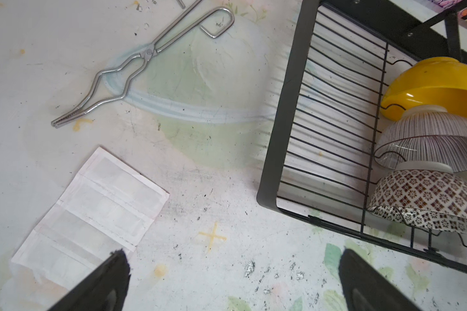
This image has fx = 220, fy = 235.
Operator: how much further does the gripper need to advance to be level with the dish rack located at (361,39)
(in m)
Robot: Approximately 0.315 m.
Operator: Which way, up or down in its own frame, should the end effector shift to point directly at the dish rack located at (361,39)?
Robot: Shift up.
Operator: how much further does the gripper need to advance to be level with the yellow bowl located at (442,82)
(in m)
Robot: Approximately 0.168 m.
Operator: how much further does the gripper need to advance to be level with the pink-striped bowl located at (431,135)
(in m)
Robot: Approximately 0.142 m.
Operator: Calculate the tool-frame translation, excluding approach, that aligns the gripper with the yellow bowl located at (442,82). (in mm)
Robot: It's 223 mm right and 38 mm up.
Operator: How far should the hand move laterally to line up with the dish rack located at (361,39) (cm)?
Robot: Something like 20.6 cm right.
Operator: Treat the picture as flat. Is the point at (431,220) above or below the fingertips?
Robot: In the picture, the point at (431,220) is above the fingertips.
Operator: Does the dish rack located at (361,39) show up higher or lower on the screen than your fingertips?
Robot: In the photo, the dish rack located at (361,39) appears higher than the fingertips.
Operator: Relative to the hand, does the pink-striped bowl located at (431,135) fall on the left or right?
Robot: My answer: right.
